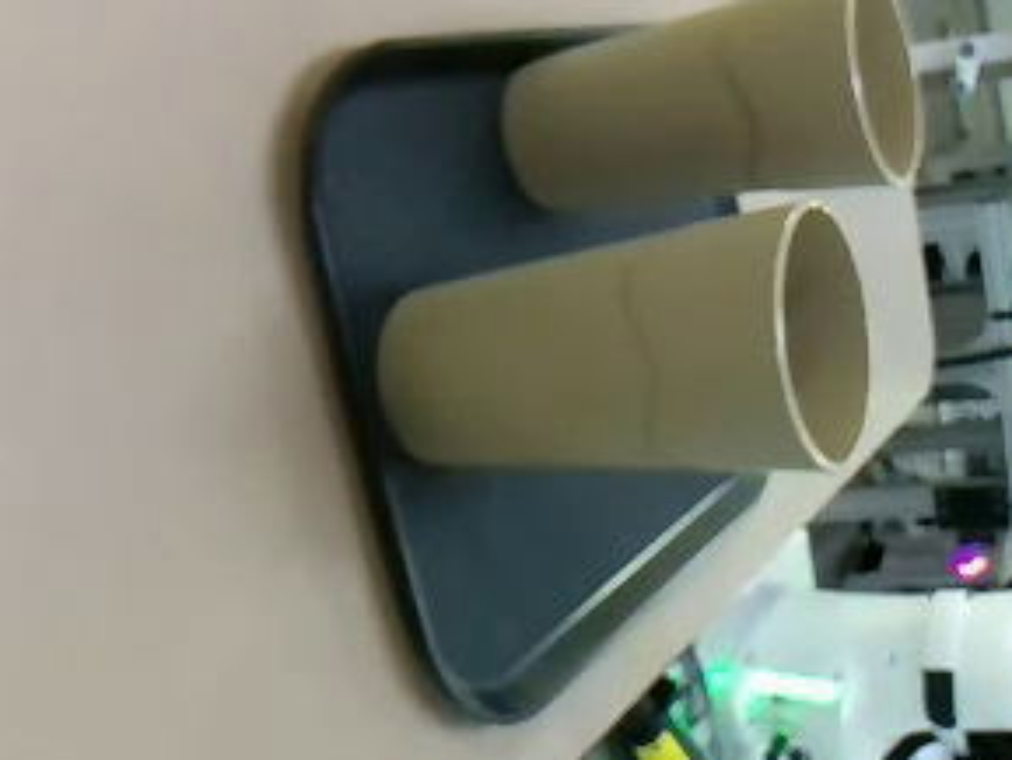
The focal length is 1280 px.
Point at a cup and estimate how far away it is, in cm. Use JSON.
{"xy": [786, 85], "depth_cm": 44.2}
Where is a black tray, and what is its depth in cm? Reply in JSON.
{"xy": [520, 565], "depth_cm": 51.6}
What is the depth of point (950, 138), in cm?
356.1
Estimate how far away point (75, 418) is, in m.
0.326
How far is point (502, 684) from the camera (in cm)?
49.9
